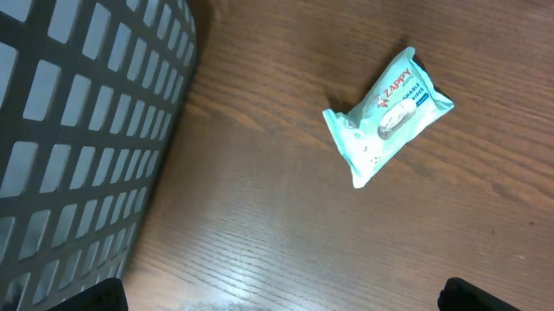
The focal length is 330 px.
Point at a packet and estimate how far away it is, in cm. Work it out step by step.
Location: (405, 104)
Edges: (339, 151), (431, 81)
Size in pixels = √((431 − 339)² + (151 − 81)²) = 116 px
True size ≈ 10.4 cm
Distance from the camera = focal length × true size / size in pixels = 330 × 10.4 / 116 = 29.6 cm
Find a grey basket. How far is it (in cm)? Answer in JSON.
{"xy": [74, 66], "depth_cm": 15.6}
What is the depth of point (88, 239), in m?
0.239
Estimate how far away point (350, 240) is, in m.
0.344
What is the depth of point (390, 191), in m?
0.339
